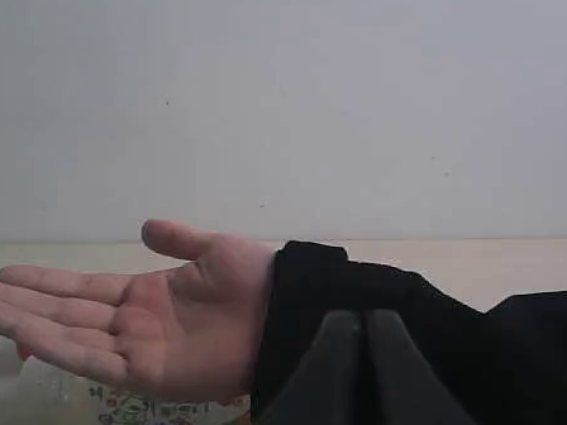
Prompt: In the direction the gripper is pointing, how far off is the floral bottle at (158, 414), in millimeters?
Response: 233

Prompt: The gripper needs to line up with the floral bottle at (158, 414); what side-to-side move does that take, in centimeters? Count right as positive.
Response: -13

